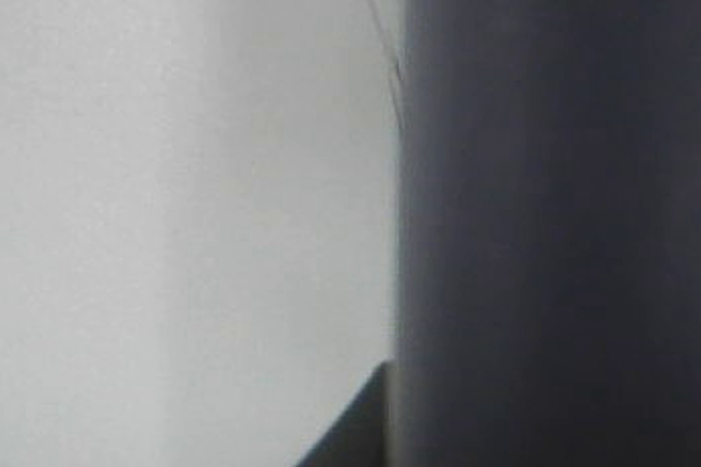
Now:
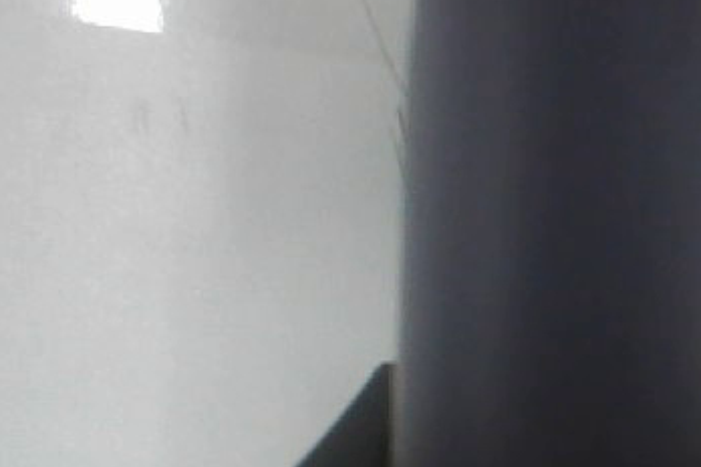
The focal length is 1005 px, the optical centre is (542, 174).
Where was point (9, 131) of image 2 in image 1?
out of view
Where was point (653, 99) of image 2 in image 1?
moved
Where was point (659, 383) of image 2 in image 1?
moved
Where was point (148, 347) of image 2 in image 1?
out of view
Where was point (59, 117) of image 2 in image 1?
out of view
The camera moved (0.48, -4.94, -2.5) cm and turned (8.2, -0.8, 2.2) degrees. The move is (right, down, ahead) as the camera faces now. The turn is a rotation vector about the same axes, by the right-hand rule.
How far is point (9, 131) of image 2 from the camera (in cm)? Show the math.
Match in image 1: out of view, so can't triangulate
Depth ~ 17.6 cm
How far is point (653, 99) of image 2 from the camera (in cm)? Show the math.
Match in image 1: it moved, so can't triangulate
Depth ~ 7.7 cm
